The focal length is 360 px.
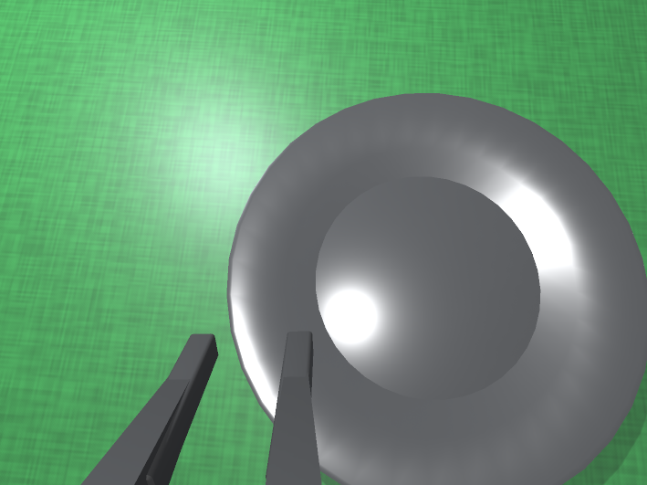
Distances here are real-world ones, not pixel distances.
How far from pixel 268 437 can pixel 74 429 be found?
125 millimetres

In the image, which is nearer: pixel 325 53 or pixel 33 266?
pixel 33 266

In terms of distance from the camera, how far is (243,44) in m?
0.29

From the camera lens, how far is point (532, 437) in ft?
0.70

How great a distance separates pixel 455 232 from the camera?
0.828 feet

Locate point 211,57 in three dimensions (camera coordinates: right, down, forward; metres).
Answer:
(-0.091, -0.150, 0.293)

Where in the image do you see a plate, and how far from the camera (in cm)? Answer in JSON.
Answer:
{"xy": [443, 295], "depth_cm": 24.3}

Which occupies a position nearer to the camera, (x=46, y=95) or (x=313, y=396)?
(x=313, y=396)

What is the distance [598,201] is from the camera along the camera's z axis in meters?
0.24

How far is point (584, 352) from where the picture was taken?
0.23 metres

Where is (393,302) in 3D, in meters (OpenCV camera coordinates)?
(0.047, 0.040, 0.242)

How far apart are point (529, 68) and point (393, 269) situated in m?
0.20

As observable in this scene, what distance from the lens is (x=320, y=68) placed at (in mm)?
289

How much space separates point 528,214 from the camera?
251 millimetres

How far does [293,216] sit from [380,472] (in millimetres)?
164

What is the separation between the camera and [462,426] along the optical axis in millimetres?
220

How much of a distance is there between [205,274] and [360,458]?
0.15 meters

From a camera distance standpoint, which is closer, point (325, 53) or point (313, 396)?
point (313, 396)
